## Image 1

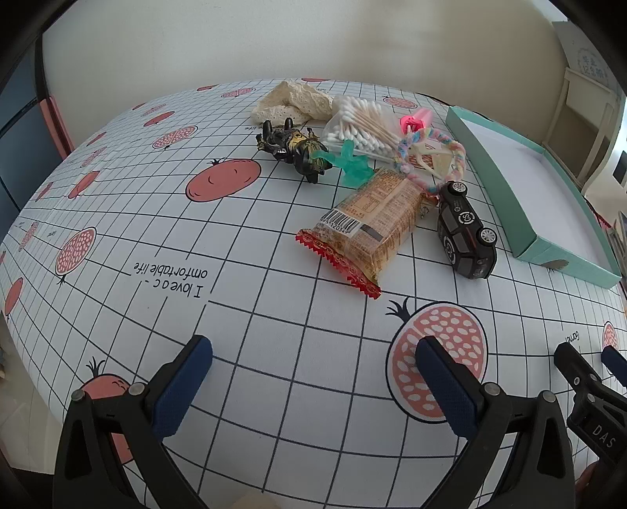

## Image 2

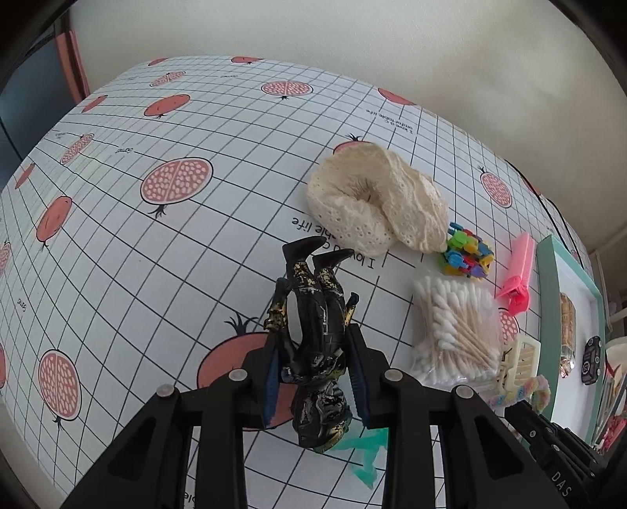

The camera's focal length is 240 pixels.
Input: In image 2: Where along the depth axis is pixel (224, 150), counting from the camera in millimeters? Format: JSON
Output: {"result_mm": 201}
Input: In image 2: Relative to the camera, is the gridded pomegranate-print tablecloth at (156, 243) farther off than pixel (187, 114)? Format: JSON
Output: {"result": false}
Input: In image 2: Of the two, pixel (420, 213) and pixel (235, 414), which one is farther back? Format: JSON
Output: {"result": "pixel (420, 213)"}
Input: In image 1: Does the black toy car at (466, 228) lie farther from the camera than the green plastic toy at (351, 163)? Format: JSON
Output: {"result": false}
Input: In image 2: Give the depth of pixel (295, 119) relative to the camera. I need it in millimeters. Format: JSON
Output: {"result_mm": 234}
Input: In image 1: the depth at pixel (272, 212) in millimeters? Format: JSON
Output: {"result_mm": 168}
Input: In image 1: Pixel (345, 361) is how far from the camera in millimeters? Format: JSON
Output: {"result_mm": 111}
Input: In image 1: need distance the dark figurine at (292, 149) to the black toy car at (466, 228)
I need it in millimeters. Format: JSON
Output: {"result_mm": 137}
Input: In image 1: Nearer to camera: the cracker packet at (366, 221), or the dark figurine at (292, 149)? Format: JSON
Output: {"result": "cracker packet"}
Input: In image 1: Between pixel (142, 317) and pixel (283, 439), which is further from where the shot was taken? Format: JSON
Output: {"result": "pixel (142, 317)"}
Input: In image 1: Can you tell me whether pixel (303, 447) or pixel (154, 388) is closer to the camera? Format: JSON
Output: {"result": "pixel (154, 388)"}
